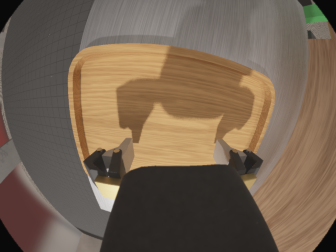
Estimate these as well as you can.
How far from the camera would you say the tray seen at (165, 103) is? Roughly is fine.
10 cm.

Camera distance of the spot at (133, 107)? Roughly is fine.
10 cm.

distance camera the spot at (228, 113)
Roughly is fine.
11 cm.

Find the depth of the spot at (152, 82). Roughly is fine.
10 cm.

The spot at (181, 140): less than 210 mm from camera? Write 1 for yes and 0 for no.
1

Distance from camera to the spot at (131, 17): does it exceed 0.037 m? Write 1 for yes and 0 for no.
1

